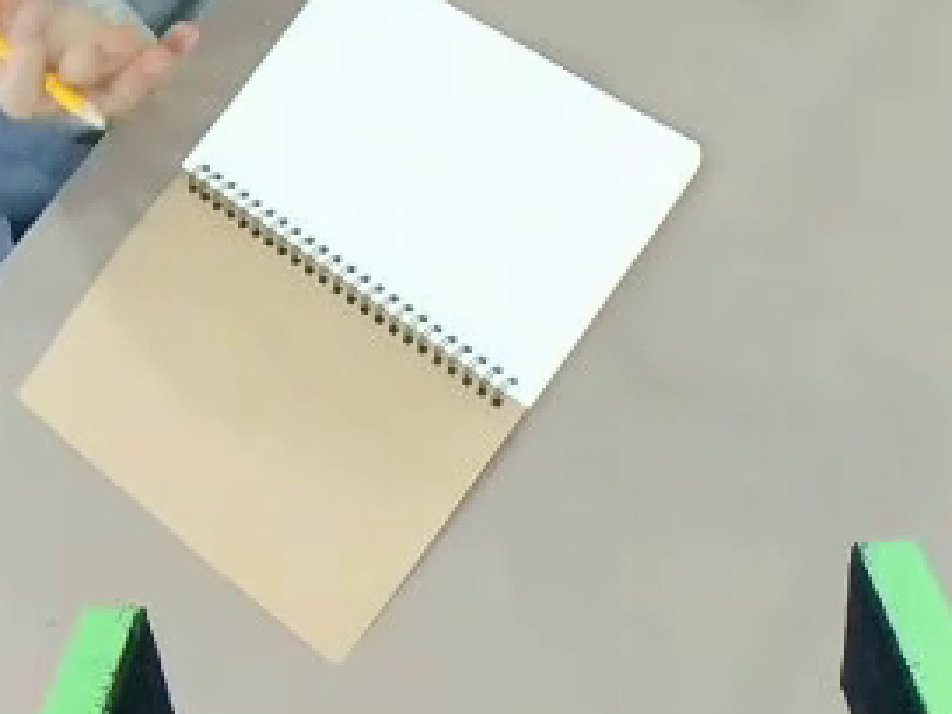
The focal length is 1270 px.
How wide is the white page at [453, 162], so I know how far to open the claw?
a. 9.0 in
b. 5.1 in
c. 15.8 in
b
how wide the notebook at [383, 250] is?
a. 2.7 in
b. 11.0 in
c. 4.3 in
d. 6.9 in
b
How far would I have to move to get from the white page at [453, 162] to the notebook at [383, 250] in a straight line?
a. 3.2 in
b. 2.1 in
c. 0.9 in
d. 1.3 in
b
